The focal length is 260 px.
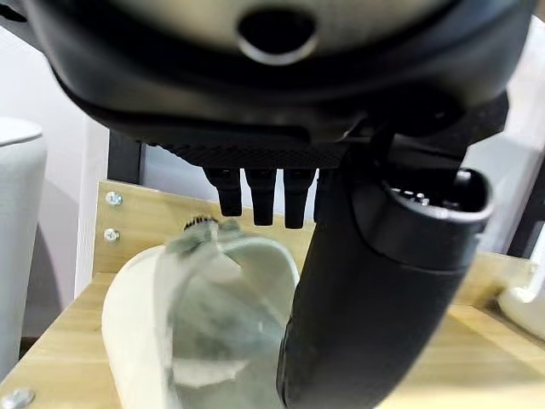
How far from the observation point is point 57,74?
0.05 m

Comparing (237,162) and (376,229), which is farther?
(237,162)

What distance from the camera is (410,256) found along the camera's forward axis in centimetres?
5.1

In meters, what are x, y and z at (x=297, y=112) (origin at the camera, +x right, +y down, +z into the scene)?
(0.002, -0.020, 0.051)

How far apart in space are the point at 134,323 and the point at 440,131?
0.18m

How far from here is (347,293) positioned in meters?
0.06

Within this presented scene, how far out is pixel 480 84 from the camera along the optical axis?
0.05 metres

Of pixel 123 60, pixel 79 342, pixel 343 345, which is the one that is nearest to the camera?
pixel 123 60

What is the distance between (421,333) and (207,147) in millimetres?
72

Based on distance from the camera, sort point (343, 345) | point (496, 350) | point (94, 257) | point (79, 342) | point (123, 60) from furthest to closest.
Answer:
point (496, 350), point (94, 257), point (79, 342), point (343, 345), point (123, 60)

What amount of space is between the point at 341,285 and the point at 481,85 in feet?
0.16

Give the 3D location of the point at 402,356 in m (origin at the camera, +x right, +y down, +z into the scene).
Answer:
(0.030, 0.036, 0.066)

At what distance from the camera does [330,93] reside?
0.05m

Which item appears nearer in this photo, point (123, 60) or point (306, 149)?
point (123, 60)

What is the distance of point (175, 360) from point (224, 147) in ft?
0.47

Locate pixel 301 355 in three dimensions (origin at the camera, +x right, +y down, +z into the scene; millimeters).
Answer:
(5, 44, 80)

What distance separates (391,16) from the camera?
3.7 centimetres

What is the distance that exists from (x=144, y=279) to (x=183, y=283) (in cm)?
4.2

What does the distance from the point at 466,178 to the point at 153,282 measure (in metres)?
0.18

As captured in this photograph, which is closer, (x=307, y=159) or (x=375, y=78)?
(x=375, y=78)

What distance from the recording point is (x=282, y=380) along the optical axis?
0.312ft

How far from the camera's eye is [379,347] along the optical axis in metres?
0.06

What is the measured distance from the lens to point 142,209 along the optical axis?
0.908 ft
